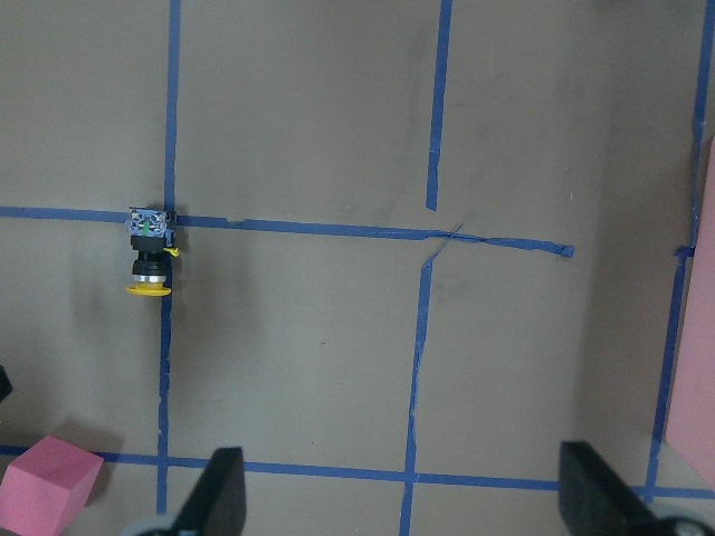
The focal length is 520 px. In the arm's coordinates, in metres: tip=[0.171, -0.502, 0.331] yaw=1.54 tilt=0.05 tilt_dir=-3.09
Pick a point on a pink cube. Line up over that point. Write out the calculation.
Pink cube: pixel (46, 486)
Where the gripper would land: (377, 312)
Offset right in the image ≈ -0.293 m
Offset up in the image ≈ -0.140 m
Image right, in the arm's axes = (cos(yaw), sin(yaw)) = (cos(1.54), sin(1.54)) = (0.031, 1.000)
Image up, in the arm's axes = (-sin(yaw), cos(yaw)) = (-1.000, 0.031)
Move = offset right · image right + offset up · image up = -0.293 · (0.031, 1.000) + (-0.140) · (-1.000, 0.031) = (0.131, -0.297) m
Target = tip + move = (0.171, -0.502) + (0.131, -0.297) = (0.302, -0.799) m
Distance to move = √(0.131² + (-0.297)²) = 0.325 m
Lined up already (within 0.02 m)? 0.325 ≥ 0.02, so no
